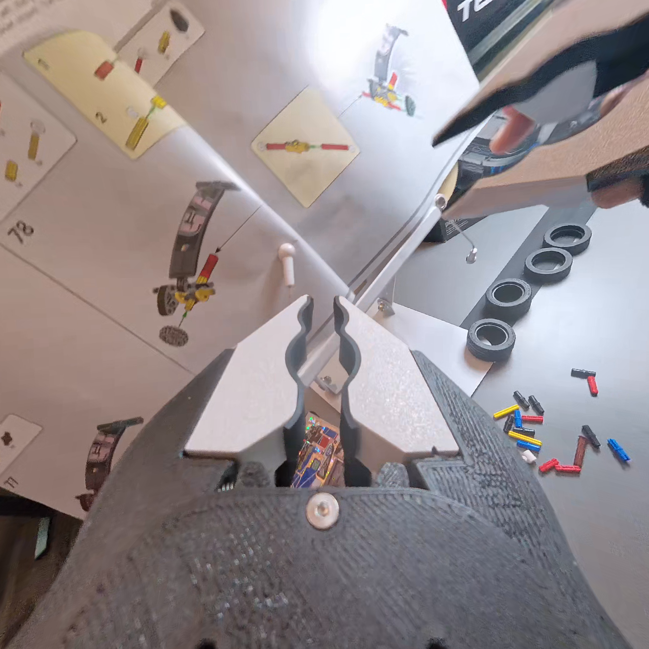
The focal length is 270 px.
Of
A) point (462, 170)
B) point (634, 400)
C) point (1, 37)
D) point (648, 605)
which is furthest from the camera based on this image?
point (462, 170)

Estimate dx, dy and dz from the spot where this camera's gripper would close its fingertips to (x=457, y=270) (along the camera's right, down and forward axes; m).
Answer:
(0.187, -0.061, 0.229)

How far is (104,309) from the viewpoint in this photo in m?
0.147

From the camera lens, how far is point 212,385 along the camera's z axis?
0.081 m

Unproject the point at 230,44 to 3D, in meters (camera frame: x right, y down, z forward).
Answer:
(-0.055, -0.164, 0.160)

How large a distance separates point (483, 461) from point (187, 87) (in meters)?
0.221

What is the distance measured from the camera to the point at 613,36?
0.110m

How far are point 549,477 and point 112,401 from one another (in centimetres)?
32.4

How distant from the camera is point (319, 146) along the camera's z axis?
18.4 cm

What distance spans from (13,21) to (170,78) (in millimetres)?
70

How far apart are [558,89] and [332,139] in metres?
0.124

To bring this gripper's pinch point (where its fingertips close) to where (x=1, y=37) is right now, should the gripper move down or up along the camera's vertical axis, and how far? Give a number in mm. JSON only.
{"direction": "up", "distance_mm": 125}

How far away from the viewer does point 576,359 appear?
260mm

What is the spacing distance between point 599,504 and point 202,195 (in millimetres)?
346

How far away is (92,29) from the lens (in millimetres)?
143

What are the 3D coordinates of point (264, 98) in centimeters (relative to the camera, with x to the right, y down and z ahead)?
(-3.7, -14.0, 16.8)

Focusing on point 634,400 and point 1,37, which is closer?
point 1,37

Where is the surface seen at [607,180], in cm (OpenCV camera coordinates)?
(11.3, -5.8, 10.9)

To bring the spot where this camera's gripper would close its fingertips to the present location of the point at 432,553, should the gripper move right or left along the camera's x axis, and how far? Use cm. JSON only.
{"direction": "right", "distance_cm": 1.8}

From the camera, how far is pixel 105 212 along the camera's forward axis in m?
0.140

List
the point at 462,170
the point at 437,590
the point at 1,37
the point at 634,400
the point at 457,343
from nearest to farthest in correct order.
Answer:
the point at 437,590
the point at 1,37
the point at 634,400
the point at 457,343
the point at 462,170

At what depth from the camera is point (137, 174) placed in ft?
0.465

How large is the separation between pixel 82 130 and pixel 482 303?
378mm

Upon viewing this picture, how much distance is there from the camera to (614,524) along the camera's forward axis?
0.194 m

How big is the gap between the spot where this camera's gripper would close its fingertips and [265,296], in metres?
0.044

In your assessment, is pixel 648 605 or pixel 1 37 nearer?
pixel 1 37
